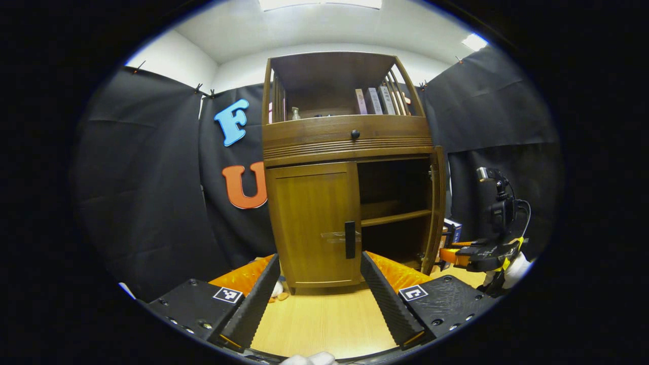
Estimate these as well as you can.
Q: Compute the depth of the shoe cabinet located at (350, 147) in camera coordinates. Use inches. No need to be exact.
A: ~18 inches
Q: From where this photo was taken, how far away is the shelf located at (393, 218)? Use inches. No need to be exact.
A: ~19 inches
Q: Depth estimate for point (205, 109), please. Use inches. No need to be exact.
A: ~33 inches
